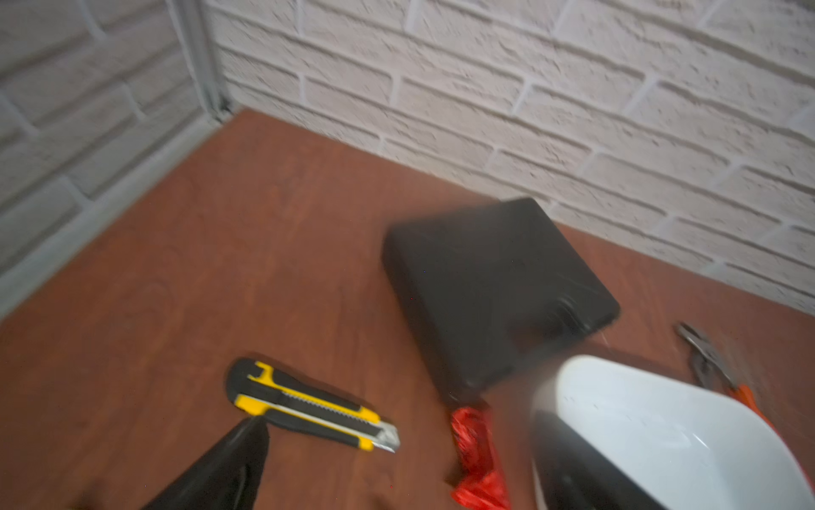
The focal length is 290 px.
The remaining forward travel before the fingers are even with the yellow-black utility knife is 11.0 cm.
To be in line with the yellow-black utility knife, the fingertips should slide 9.5 cm left.
